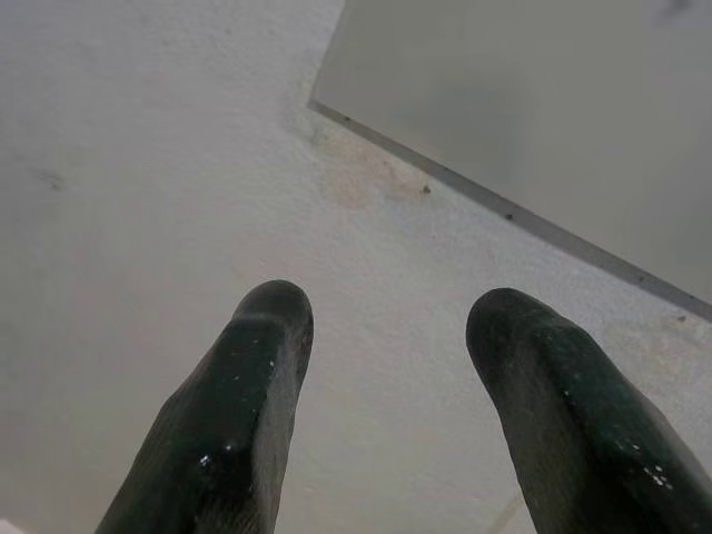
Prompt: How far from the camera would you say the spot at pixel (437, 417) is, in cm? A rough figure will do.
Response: 34 cm.

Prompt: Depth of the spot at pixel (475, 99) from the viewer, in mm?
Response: 243 mm.

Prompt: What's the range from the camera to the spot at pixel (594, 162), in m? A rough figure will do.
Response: 0.24 m.

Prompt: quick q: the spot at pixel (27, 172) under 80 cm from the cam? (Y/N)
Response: Y.

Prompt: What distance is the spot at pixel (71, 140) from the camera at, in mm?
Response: 336 mm.

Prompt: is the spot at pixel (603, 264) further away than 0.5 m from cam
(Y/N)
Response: N.

